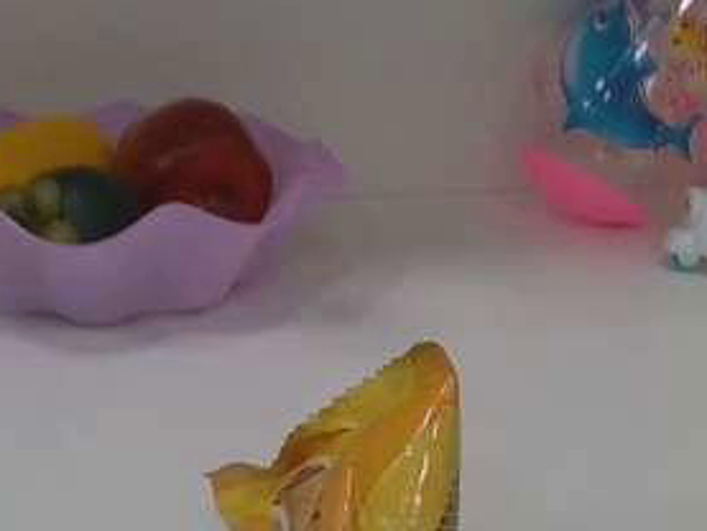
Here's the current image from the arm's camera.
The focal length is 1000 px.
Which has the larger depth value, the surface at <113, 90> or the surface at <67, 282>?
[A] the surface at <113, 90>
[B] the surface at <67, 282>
[A]
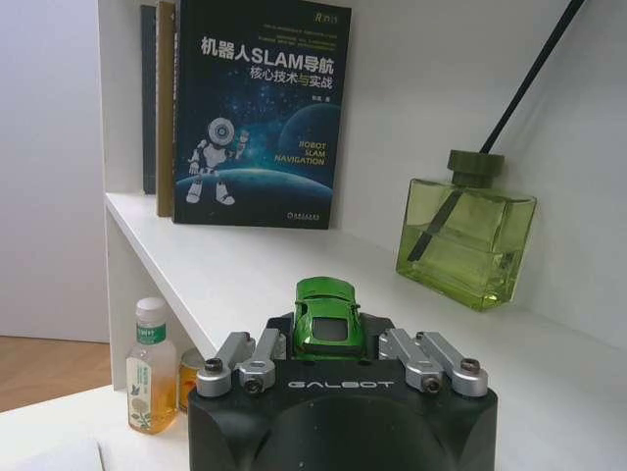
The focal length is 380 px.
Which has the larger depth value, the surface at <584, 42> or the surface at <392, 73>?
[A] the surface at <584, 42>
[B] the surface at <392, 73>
[B]
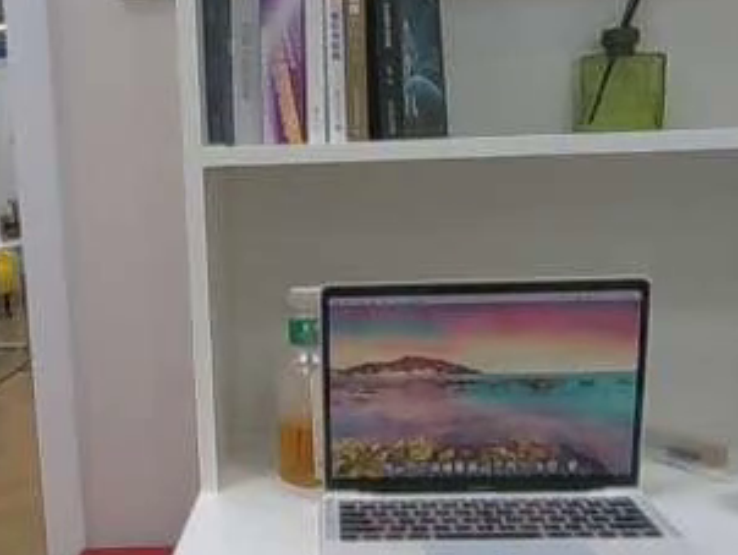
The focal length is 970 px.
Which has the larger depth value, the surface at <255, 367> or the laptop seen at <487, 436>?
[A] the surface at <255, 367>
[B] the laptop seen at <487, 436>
[A]
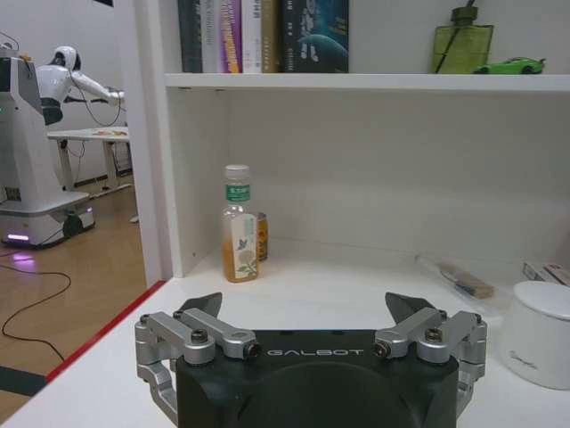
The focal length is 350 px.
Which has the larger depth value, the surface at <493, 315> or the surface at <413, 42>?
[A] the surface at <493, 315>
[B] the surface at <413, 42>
[B]
